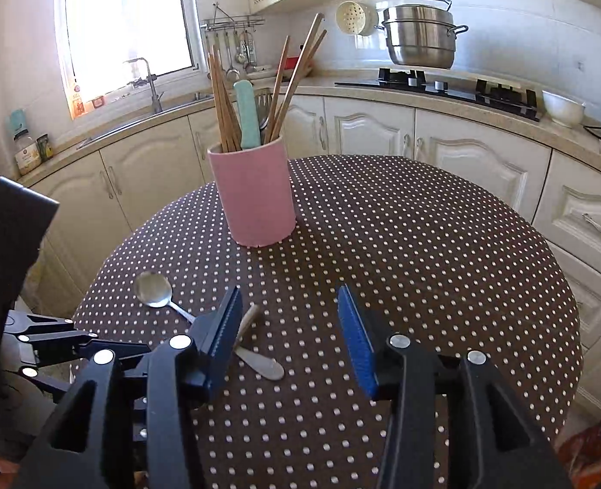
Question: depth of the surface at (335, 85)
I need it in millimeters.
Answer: Depth: 881 millimeters.

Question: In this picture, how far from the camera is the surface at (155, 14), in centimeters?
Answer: Roughly 104.2 centimeters.

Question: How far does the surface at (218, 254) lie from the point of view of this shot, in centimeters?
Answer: Maybe 28.9 centimeters.

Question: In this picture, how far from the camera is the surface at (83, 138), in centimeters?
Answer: Estimated at 111.1 centimeters.

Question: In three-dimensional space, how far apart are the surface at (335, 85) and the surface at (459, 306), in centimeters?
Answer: Somewhere around 94.6 centimeters.

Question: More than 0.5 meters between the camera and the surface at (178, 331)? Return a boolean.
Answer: False

